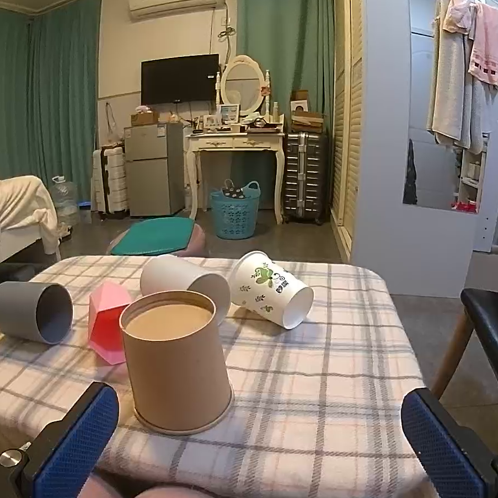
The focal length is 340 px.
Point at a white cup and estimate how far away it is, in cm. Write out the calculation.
Location: (263, 287)
Opposite edges: (234, 267), (303, 319)
Apparent size = √((303 − 234)² + (319 − 267)²) = 86 px
Actual size ≈ 9.9 cm
Depth = focal length × actual size ÷ apparent size = 340 × 9.9 ÷ 86 = 39.1 cm
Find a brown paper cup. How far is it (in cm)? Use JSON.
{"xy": [174, 354], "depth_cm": 21.9}
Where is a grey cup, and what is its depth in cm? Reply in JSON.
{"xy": [24, 309], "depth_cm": 31.2}
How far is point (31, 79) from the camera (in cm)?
256.0
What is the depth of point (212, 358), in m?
0.243
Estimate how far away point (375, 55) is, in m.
1.097
